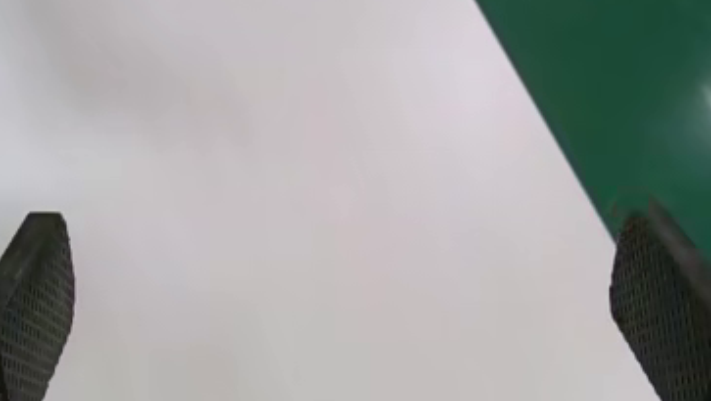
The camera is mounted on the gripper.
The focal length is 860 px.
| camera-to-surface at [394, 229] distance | 638 mm |
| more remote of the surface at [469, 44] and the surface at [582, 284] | The surface at [469, 44] |
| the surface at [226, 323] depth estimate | 579 mm |
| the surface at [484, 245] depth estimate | 640 mm |
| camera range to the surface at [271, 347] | 574 mm |
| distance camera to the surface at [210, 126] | 670 mm |
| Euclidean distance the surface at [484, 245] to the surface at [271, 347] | 178 mm |
